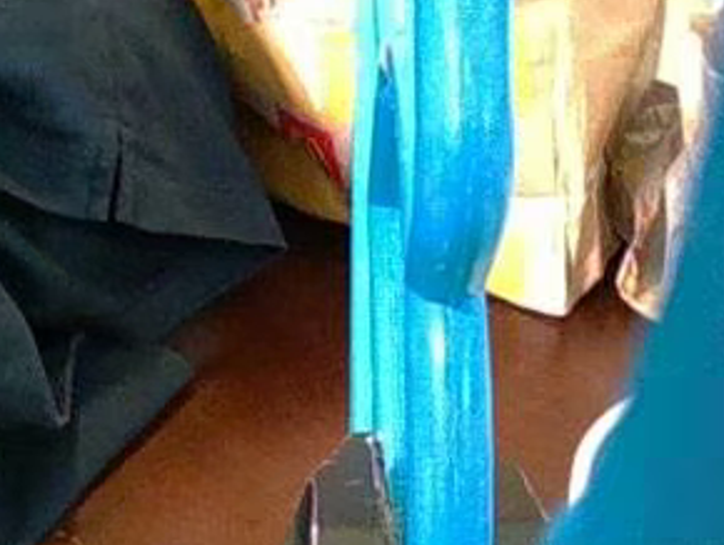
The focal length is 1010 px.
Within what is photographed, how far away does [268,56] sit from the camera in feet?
1.331

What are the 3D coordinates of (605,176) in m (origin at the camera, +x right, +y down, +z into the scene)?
(0.105, -0.042, 0.440)

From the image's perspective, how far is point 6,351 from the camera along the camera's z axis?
0.307 metres

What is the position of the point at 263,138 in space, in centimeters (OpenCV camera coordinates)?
(-4.4, -5.9, 44.1)

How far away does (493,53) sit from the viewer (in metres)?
0.071

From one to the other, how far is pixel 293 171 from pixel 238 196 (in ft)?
0.170

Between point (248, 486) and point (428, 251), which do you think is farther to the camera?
point (248, 486)

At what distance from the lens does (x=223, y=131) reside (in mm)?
397

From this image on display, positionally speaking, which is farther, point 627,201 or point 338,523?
point 627,201

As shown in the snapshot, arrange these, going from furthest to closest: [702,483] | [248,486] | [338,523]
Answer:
[248,486] > [338,523] > [702,483]

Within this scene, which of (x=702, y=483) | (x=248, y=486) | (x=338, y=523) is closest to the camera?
(x=702, y=483)

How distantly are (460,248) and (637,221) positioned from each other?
0.402 meters

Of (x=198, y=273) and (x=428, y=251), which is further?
(x=198, y=273)

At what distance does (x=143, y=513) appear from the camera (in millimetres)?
341

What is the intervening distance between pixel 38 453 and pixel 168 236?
0.311 feet

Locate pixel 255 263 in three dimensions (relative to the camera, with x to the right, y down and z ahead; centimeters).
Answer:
(-4.5, -0.4, 41.5)

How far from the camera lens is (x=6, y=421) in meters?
0.310

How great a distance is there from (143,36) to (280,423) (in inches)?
6.07

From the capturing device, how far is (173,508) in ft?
1.127

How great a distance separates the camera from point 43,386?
0.315 metres

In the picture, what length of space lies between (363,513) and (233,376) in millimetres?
319

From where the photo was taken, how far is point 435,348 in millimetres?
71
